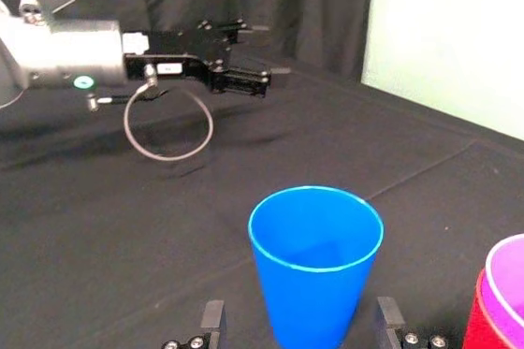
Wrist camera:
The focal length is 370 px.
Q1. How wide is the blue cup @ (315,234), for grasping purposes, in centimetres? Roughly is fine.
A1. Probably around 6 centimetres.

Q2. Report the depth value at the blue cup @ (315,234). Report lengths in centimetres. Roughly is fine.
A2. Close to 22 centimetres.

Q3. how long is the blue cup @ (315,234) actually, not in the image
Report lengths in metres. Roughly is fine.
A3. I make the blue cup @ (315,234) about 0.09 metres.

